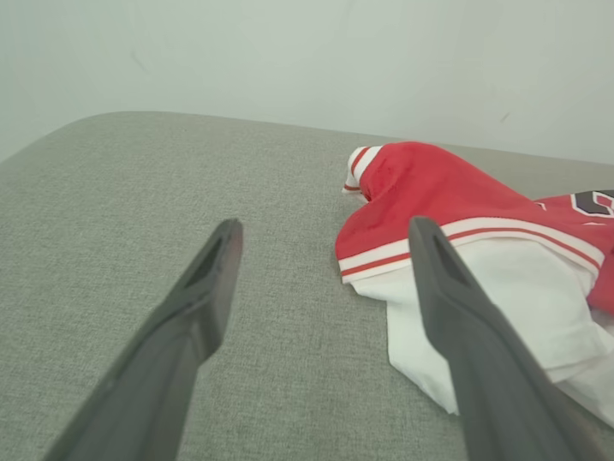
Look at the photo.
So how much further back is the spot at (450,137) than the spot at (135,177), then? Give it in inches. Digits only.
11.6
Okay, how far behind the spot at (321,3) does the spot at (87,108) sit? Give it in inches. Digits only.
4.4
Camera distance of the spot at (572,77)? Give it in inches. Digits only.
23.2
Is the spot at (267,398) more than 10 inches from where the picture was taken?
No
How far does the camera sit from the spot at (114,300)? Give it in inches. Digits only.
9.7
